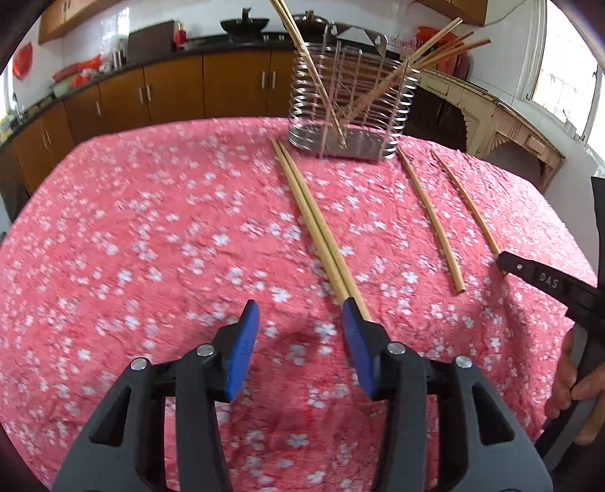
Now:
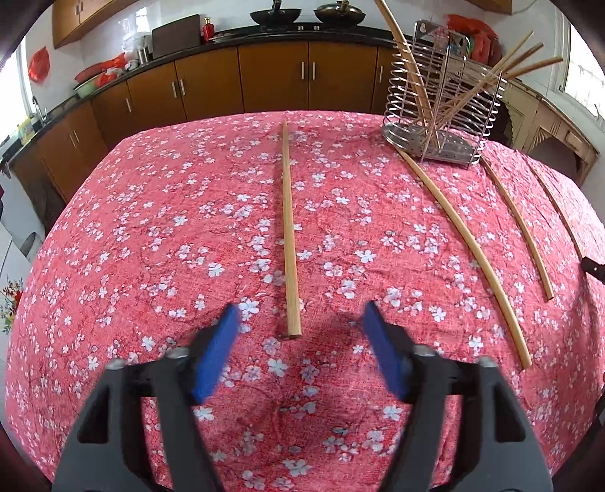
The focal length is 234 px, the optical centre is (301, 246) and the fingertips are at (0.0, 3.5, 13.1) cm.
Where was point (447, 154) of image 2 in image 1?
[351, 150]
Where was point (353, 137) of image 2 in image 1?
[260, 140]
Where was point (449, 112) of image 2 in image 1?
[355, 109]
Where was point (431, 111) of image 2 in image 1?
[334, 109]
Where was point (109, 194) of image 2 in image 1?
[60, 193]
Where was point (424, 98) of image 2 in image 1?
[325, 98]
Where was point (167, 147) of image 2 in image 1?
[109, 154]
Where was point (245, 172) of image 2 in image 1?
[161, 177]
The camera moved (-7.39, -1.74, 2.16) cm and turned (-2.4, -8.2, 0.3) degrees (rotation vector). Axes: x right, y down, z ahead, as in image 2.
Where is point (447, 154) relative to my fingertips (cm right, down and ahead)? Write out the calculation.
In image 1: (351, 150)
Lens distortion: too large to triangulate
Depth ≈ 21.6 cm
Right of the camera ≈ 16.8 cm
Down from the camera ≈ -10.5 cm
From the fingertips = (right, down, depth) - fingertips = (16.8, -10.5, 21.6) - (0.0, 3.5, 13.1) = (16.8, -14.0, 8.5) cm
Between the fingers? no
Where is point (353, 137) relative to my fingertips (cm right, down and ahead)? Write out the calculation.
In image 1: (260, 140)
Lens distortion: too large to triangulate
Depth ≈ 24.7 cm
Right of the camera ≈ 6.1 cm
Down from the camera ≈ -12.7 cm
From the fingertips = (right, down, depth) - fingertips = (6.1, -12.7, 24.7) - (0.0, 3.5, 13.1) = (6.1, -16.2, 11.6) cm
Between the fingers? no
